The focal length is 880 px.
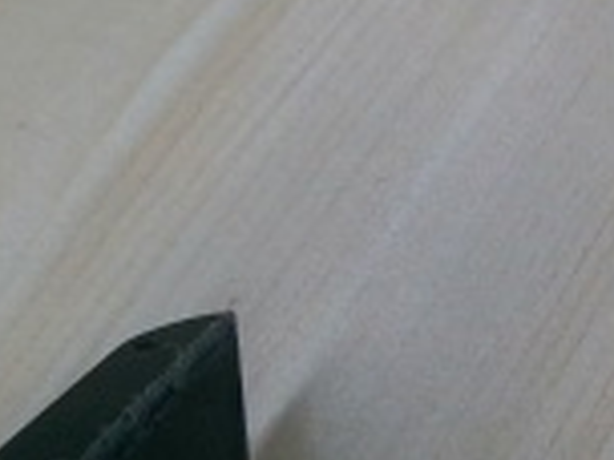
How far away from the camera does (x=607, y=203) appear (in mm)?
113

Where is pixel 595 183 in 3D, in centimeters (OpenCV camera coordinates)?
(3.9, -0.7, 11.5)

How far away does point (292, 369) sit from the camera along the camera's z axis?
112 mm

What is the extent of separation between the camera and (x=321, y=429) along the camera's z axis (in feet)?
0.35

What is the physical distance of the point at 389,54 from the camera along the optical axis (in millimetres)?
132

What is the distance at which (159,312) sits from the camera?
0.12m

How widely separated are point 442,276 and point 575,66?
0.125 ft

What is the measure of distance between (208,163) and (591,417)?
0.208 feet

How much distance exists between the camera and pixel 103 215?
12.9cm

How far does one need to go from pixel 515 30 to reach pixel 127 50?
5.7 cm

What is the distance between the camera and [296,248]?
120 millimetres

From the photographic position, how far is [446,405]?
10.5cm

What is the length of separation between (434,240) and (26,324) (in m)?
0.05

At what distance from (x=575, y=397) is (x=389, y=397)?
2.3 centimetres

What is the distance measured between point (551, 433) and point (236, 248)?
1.91 inches

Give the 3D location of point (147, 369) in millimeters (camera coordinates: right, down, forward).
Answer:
(-13, 12, 80)

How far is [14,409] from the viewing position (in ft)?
0.39

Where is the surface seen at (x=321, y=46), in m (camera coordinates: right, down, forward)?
(0.003, -0.027, 0.135)
